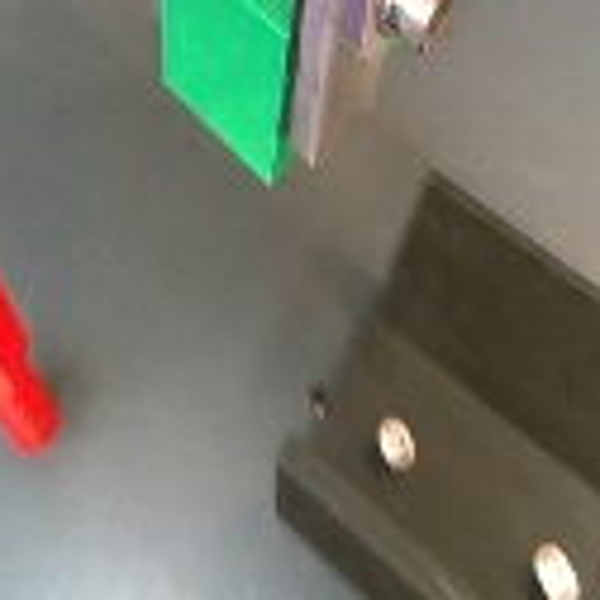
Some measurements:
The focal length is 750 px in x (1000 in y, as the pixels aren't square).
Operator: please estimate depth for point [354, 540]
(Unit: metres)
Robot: 0.194 m
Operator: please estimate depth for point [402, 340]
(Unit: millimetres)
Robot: 248 mm
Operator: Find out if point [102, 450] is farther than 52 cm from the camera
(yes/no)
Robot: no
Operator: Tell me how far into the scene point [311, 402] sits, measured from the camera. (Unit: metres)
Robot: 0.248 m
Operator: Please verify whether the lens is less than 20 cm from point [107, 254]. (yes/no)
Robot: no
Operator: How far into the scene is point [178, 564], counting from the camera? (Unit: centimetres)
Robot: 23.0 cm
